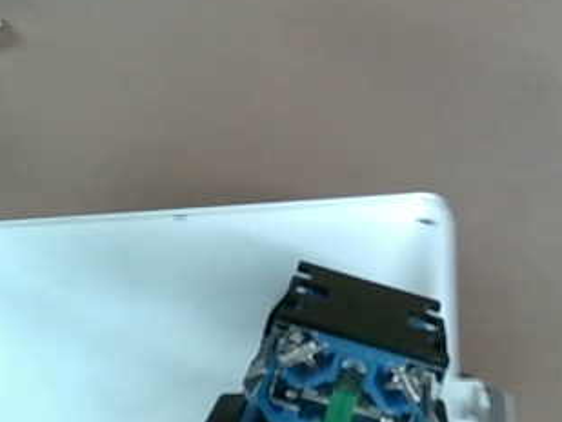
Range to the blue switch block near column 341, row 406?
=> 13 cm.
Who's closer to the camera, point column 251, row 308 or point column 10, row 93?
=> Point column 251, row 308.
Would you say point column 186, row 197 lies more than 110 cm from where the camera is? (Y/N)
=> N.
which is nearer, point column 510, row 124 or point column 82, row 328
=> Point column 82, row 328.
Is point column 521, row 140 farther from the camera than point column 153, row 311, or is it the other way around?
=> Point column 521, row 140.
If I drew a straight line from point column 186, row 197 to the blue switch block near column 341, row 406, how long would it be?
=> 38 cm.
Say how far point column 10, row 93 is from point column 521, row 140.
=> 36 cm.
